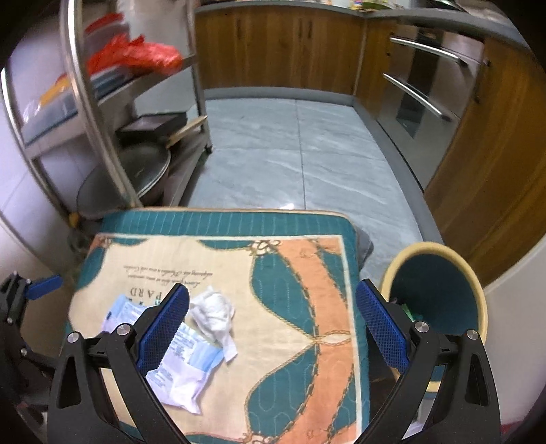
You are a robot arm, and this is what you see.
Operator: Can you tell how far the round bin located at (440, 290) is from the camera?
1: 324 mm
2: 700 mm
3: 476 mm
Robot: 1: 324 mm
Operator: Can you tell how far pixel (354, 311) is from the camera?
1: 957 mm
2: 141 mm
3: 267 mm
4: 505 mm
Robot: 3: 267 mm
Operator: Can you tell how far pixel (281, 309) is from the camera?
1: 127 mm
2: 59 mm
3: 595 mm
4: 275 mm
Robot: 4: 275 mm
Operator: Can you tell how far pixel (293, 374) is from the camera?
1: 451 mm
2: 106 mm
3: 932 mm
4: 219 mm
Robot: 4: 219 mm
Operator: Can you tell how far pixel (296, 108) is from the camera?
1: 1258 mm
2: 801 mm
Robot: 1: 1258 mm
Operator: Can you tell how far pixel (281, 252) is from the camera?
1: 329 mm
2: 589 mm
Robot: 1: 329 mm
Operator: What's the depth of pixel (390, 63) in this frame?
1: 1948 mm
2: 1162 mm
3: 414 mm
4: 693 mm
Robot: 4: 693 mm
